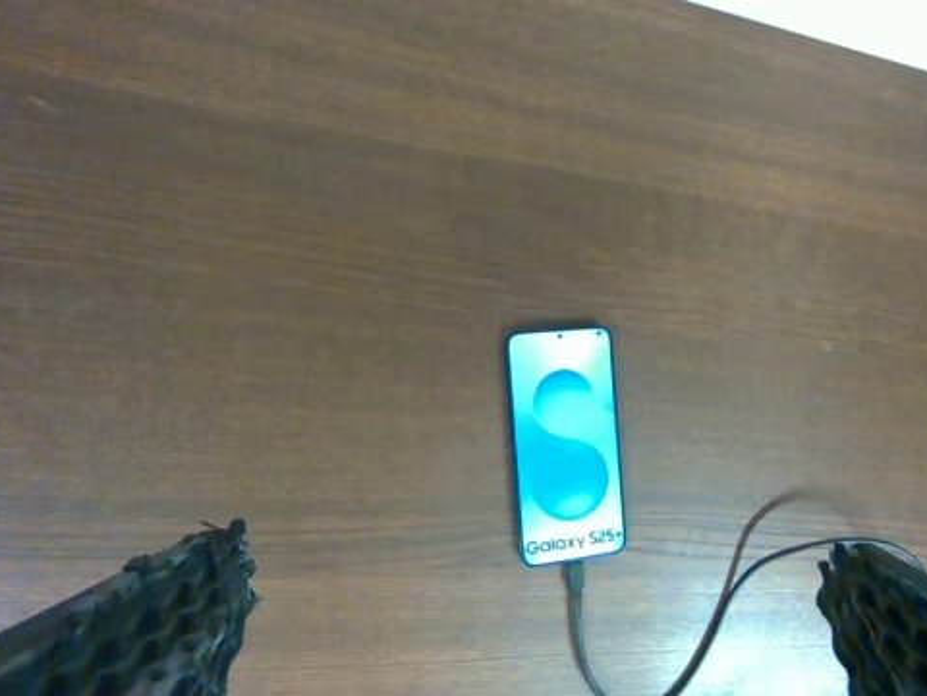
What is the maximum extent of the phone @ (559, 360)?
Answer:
roughly 156 millimetres
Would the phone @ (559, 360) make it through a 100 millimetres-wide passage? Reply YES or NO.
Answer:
YES
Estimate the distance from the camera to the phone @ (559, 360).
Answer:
roughly 428 millimetres
